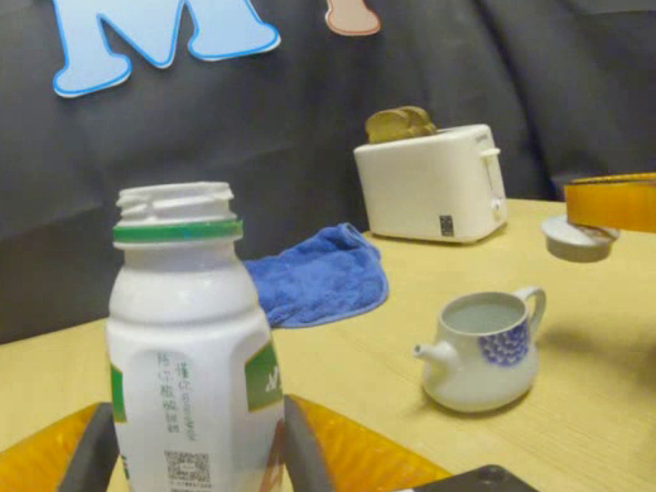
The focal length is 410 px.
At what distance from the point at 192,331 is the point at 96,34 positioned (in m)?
0.60

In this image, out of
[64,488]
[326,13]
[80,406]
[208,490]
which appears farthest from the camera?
[326,13]

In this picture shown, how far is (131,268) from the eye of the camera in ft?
0.31

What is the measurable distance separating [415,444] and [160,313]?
0.637 ft

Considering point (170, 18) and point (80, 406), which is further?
point (170, 18)

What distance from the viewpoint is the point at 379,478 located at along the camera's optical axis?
9.0 cm

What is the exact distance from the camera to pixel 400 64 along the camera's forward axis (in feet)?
2.44

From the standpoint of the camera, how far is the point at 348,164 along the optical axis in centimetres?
69.0

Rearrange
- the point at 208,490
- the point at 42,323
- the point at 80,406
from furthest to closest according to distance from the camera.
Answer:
the point at 42,323
the point at 80,406
the point at 208,490

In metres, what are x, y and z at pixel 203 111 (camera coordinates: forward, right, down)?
(0.552, -0.176, -0.230)

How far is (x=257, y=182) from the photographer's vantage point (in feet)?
2.00

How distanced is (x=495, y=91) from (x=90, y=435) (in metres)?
0.99

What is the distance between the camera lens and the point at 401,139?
0.57 metres

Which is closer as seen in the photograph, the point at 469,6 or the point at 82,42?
the point at 82,42

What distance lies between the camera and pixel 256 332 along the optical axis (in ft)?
0.34

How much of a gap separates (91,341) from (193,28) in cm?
55.3

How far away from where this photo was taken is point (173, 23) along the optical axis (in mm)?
506

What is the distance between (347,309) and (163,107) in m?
0.41

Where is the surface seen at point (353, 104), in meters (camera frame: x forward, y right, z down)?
(0.688, 0.061, -0.282)

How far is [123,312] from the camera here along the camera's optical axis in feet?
0.30

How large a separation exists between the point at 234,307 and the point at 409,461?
0.07 meters

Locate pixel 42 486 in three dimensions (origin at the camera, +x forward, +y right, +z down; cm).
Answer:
(6.4, -6.1, 7.1)

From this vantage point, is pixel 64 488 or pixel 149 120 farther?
pixel 149 120
